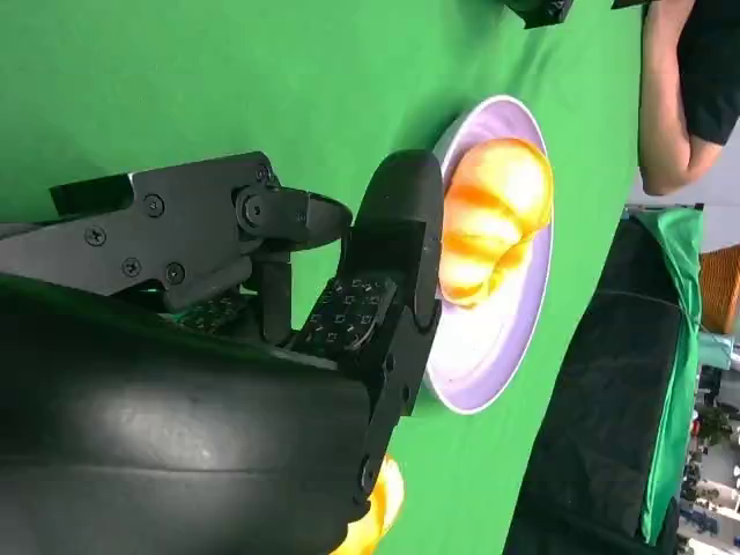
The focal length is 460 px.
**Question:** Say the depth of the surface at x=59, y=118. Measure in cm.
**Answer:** 11.4 centimeters.

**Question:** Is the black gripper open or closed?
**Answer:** Partly open

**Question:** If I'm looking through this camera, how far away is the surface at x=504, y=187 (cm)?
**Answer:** 22.1 centimeters.

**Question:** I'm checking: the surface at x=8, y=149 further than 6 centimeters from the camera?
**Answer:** Yes.

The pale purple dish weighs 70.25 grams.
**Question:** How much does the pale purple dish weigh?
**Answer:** The pale purple dish weighs 70.25 grams.

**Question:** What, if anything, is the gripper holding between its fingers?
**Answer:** The gripper is not holding anything between its fingers.

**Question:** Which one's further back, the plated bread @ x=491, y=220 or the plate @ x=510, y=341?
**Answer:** The plate.

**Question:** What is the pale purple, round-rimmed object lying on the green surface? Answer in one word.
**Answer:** Plate

